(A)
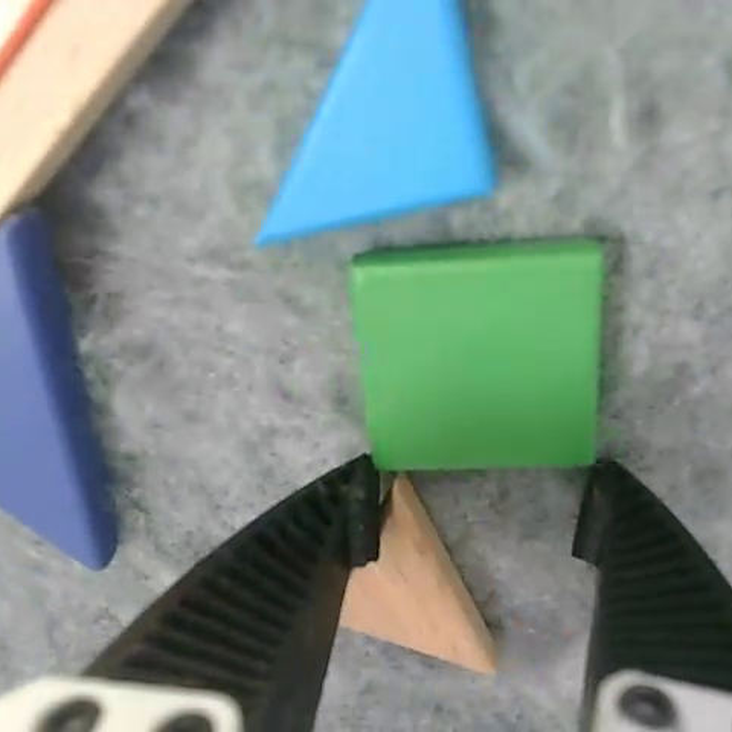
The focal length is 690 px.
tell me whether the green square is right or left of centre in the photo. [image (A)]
Right
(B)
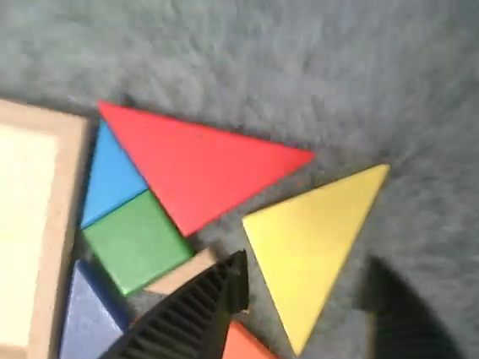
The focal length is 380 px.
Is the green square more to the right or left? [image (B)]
Left
